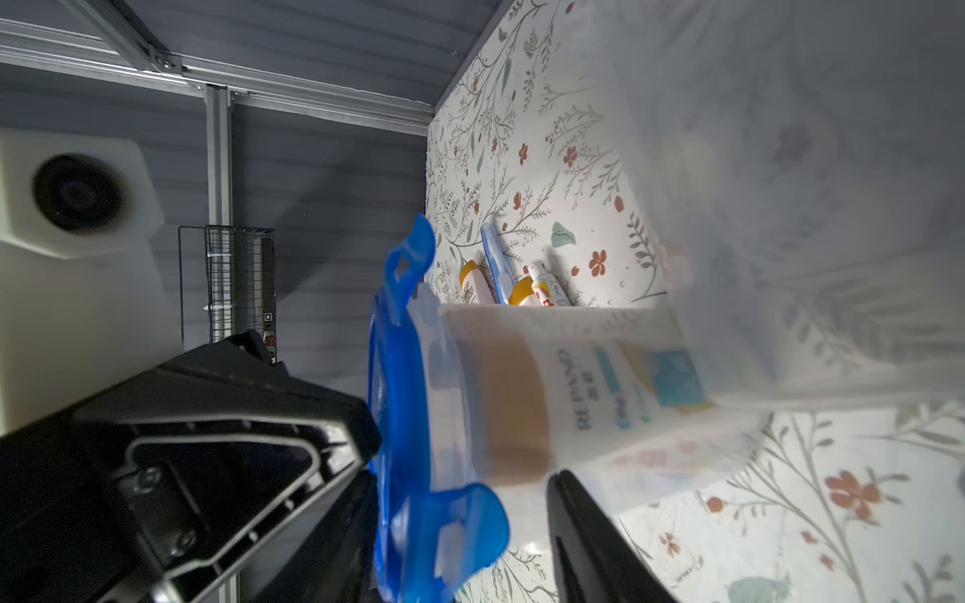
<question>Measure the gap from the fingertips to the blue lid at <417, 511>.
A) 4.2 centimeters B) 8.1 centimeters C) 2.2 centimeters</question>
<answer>C</answer>
